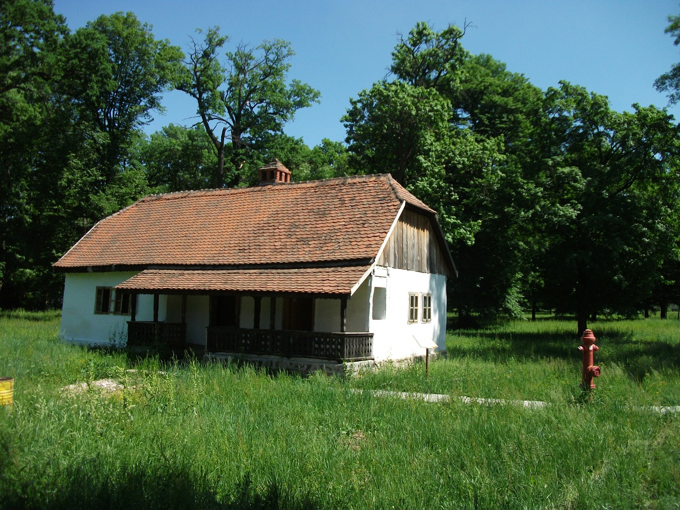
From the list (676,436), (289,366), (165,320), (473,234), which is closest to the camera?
(676,436)

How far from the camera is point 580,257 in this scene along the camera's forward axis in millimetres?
24141

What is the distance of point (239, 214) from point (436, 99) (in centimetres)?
1532

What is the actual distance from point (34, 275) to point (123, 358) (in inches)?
933

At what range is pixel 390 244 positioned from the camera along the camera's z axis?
58.8 feet

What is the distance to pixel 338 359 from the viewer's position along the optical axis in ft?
50.4

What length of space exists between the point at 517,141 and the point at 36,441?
2832 centimetres

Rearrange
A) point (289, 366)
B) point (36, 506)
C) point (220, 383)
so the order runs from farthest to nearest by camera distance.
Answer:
point (289, 366) > point (220, 383) > point (36, 506)

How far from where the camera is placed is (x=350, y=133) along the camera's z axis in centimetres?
3297

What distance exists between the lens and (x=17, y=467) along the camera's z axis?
643cm

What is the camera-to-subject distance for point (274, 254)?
18.4m

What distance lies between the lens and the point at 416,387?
1230 centimetres

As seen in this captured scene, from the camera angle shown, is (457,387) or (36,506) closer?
(36,506)

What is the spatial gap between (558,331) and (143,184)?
27316mm

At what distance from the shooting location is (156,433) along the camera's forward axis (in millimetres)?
7934

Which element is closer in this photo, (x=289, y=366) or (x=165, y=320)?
(x=289, y=366)

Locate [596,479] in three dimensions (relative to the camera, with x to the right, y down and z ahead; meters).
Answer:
(3.15, 2.77, 6.76)

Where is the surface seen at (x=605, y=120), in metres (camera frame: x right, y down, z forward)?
(12.30, -6.21, 25.44)

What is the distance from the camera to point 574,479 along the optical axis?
677cm

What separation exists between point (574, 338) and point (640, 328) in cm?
742

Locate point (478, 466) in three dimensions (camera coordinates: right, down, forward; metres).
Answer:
(1.80, 2.76, 7.16)

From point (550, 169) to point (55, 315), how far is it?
29893 mm

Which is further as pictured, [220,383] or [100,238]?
[100,238]
